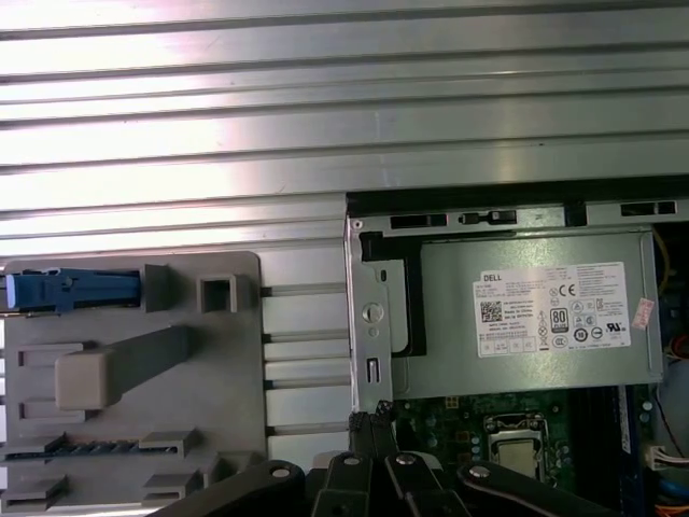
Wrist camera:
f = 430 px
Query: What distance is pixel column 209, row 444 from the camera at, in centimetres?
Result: The estimated depth of pixel column 209, row 444 from the camera is 35.5 cm.
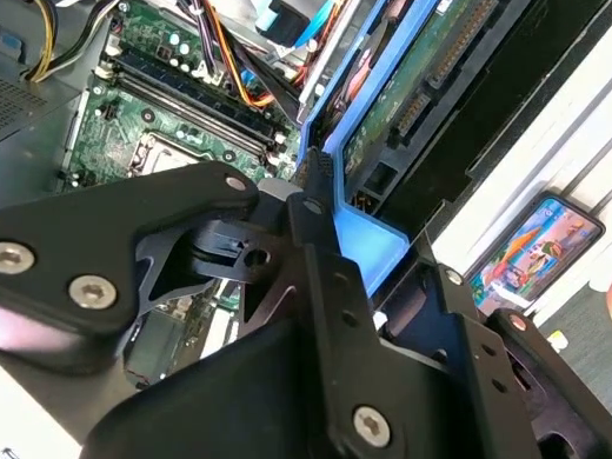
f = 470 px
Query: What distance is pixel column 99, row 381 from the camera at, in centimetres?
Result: The estimated depth of pixel column 99, row 381 from the camera is 6.7 cm.
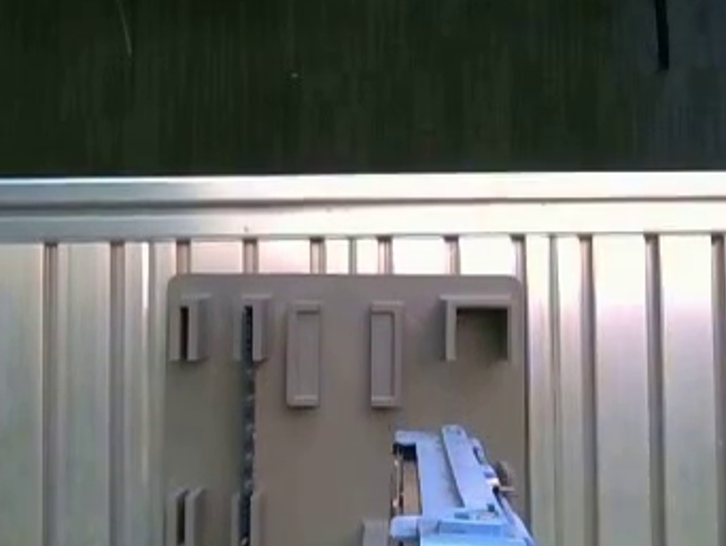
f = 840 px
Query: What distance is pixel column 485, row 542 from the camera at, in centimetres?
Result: The estimated depth of pixel column 485, row 542 from the camera is 13.3 cm.
